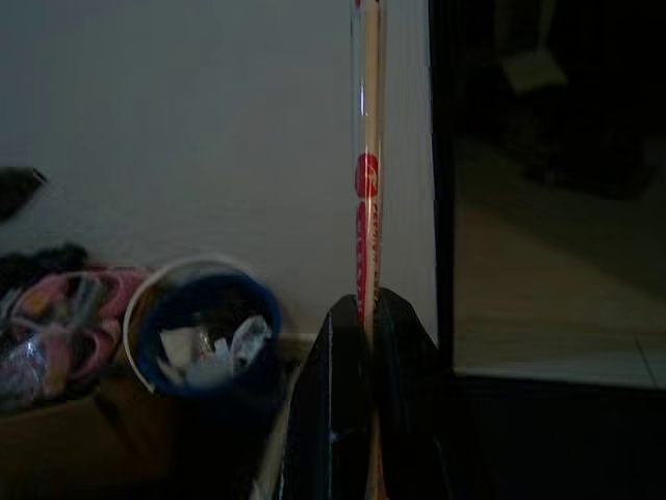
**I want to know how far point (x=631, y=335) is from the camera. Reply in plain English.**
Around 46.5in.

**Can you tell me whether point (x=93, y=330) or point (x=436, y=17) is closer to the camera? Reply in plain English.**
The nearer one is point (x=436, y=17).

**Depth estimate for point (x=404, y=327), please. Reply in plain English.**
It's about 3.4in away.

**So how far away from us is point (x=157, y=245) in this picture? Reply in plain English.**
Somewhere near 35.3in.

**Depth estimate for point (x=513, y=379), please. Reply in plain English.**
Depth: 41.2in.

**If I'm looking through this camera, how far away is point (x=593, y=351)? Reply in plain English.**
Roughly 45.5in from the viewpoint.

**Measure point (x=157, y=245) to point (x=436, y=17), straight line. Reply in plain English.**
I get 26.8in.

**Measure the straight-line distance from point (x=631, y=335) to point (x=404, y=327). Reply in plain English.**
Roughly 54.8in.

